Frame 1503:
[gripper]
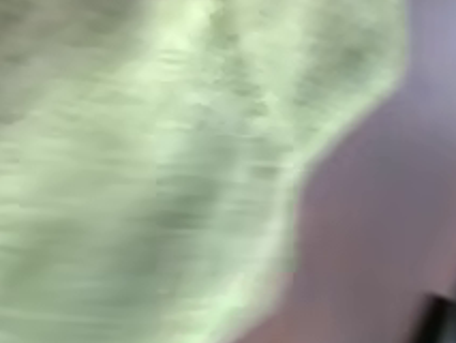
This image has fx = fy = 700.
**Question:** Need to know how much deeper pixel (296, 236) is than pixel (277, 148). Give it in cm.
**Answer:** 6.0 centimeters

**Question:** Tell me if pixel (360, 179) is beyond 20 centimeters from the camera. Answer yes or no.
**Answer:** Yes

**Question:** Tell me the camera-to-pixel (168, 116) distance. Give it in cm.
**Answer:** 16.5 centimeters

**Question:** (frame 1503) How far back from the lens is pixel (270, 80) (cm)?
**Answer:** 21.3 centimeters

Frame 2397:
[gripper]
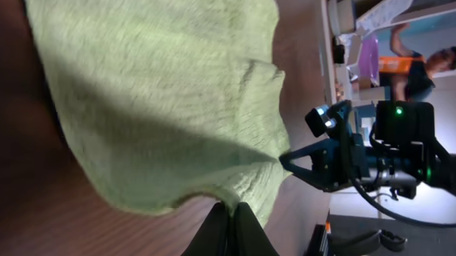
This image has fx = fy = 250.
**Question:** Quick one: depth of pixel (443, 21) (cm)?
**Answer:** 199.6 centimeters

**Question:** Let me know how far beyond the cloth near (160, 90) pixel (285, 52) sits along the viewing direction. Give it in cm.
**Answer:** 26.9 centimeters

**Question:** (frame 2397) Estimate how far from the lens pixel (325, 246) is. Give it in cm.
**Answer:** 54.5 centimeters

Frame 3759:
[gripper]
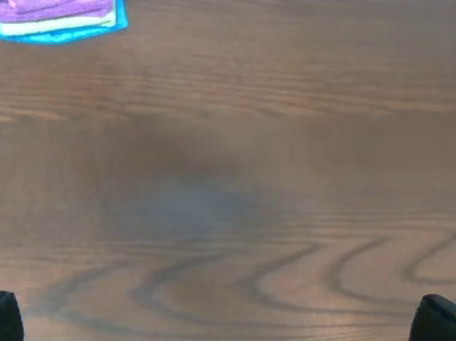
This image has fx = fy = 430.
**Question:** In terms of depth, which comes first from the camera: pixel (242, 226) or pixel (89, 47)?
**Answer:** Pixel (242, 226)

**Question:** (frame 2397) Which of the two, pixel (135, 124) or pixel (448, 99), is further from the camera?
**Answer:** Pixel (448, 99)

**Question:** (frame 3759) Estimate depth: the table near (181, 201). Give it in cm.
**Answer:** 48.8 centimeters

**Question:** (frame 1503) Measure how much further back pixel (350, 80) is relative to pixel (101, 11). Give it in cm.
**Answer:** 11.6 centimeters

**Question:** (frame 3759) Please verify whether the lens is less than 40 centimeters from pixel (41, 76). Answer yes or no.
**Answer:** No

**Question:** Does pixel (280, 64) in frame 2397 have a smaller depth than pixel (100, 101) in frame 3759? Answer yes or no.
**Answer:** Yes

